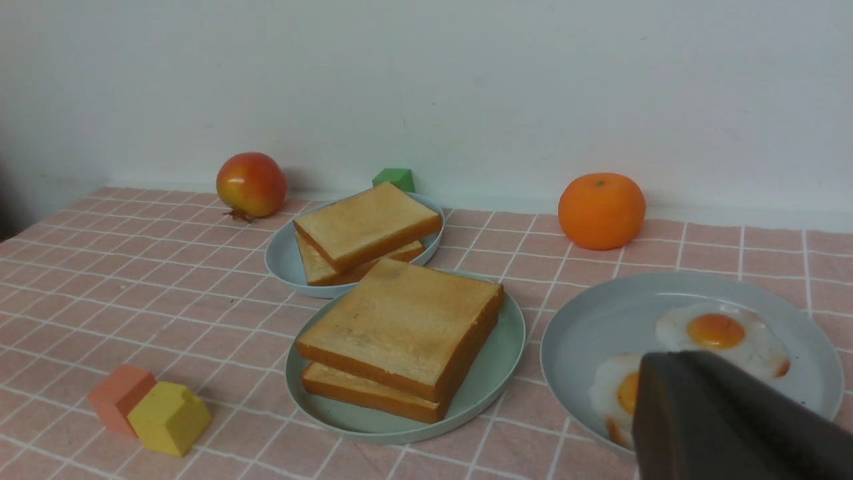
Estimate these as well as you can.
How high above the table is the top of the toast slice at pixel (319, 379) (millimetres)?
20
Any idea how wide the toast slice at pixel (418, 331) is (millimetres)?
114
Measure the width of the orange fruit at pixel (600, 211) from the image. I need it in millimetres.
76
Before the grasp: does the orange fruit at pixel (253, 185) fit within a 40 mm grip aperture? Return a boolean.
False
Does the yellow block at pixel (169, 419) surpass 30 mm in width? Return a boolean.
True
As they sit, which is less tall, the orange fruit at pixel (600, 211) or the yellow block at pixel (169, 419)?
yellow block
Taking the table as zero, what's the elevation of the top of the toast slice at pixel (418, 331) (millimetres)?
49
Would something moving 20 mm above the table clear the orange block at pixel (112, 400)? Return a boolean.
False
